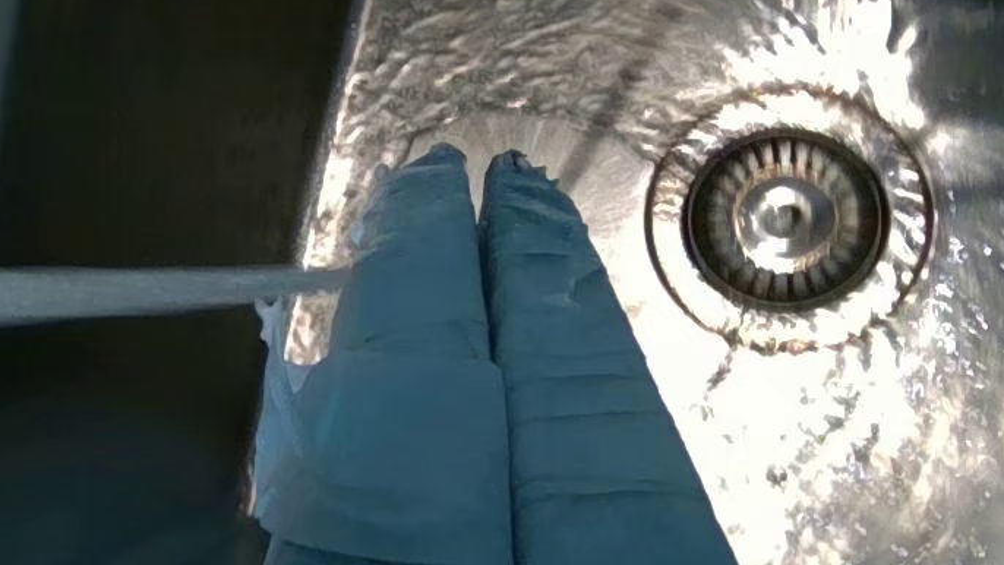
the depth at the drain strainer at column 788, row 202? -> 16in
To pick up the drain strainer at column 788, row 202, how wide is it across? -> 4in
